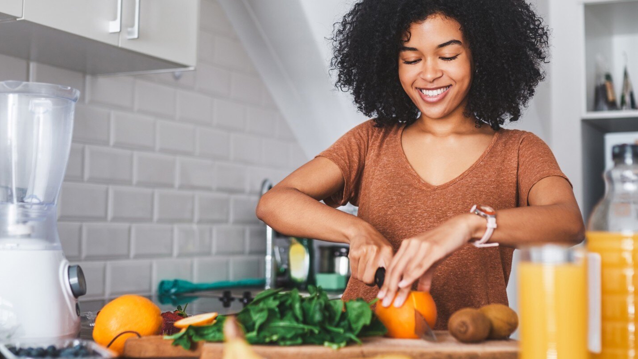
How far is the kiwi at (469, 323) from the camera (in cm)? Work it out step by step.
Edges: (447, 325), (491, 325)
Real size ≈ 5.4 cm
Size in the image = 491 - 447 = 44 px
Focal length ≈ 730 px
Distance from the camera = focal length · real size / size in the image = 730 · 5.4 / 44 = 89.6 cm
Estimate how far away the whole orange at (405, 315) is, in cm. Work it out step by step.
Edges: (374, 311), (437, 311)
Real size ≈ 8.5 cm
Size in the image = 437 - 374 = 63 px
Distance from the camera = focal length · real size / size in the image = 730 · 8.5 / 63 = 98.5 cm
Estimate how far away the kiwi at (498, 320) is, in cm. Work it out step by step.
Edges: (479, 309), (516, 329)
Real size ≈ 5.5 cm
Size in the image = √((516 - 479)² + (329 - 309)²) = 42 px
Distance from the camera = focal length · real size / size in the image = 730 · 5.5 / 42 = 95.6 cm
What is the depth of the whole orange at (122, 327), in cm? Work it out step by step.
Edges: (93, 339), (157, 305)
Real size ≈ 10.4 cm
Size in the image = √((157 - 93)² + (339 - 305)²) = 72 px
Distance from the camera = focal length · real size / size in the image = 730 · 10.4 / 72 = 105.4 cm
